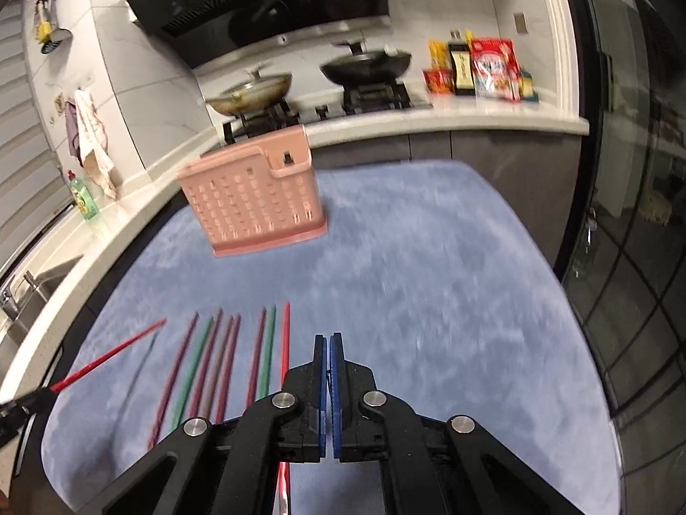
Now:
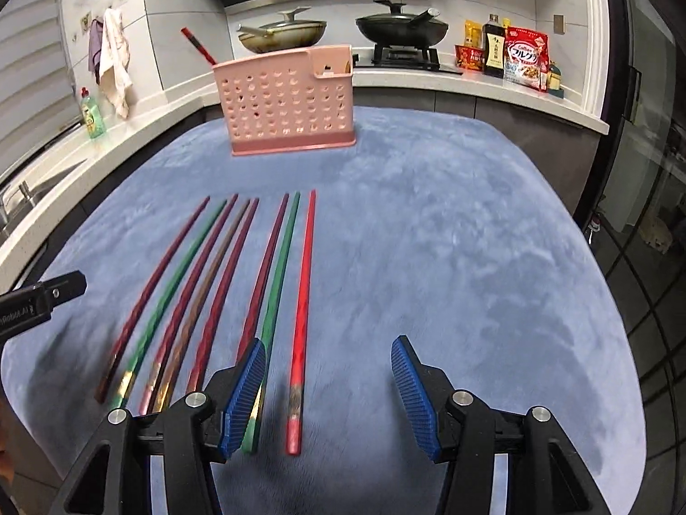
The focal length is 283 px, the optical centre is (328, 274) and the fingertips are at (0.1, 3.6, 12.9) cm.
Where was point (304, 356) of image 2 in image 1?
[288, 472]
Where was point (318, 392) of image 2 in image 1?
[300, 496]
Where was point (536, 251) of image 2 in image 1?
[505, 334]
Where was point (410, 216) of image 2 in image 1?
[377, 322]
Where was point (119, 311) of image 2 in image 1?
[141, 428]
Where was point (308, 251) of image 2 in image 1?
[286, 372]
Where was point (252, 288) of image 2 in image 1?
[244, 409]
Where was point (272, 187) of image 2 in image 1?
[252, 297]
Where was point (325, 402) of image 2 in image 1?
[306, 503]
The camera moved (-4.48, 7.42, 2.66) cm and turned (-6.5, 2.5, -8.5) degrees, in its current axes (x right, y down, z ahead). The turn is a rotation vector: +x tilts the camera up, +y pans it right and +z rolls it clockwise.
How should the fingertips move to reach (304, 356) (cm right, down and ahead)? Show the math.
Match in image 1: (288, 472)
Lens distortion: too large to triangulate
Depth by eye ≈ 16.5 cm
Right of the camera = (x - centre x) * depth / focal length = (304 - 328) * 16.5 / 283 = -1.4 cm
Down from the camera = (y - centre y) * depth / focal length = (356 - 274) * 16.5 / 283 = 4.8 cm
From the fingertips = (right, down, depth) - fingertips = (-1.4, 4.8, 16.5) - (0.1, 3.6, 12.9) = (-1.5, 1.2, 3.6) cm
Would closing now pinch that exact spot? no
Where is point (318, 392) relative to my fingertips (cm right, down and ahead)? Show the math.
Match in image 1: (300, 496)
Lens distortion: too large to triangulate
Depth by eye ≈ 15.0 cm
Right of the camera ≈ -0.6 cm
Down from the camera ≈ 6.6 cm
From the fingertips = (right, down, depth) - fingertips = (-0.6, 6.6, 15.0) - (0.1, 3.6, 12.9) = (-0.7, 3.0, 2.1) cm
Would closing now pinch that exact spot? no
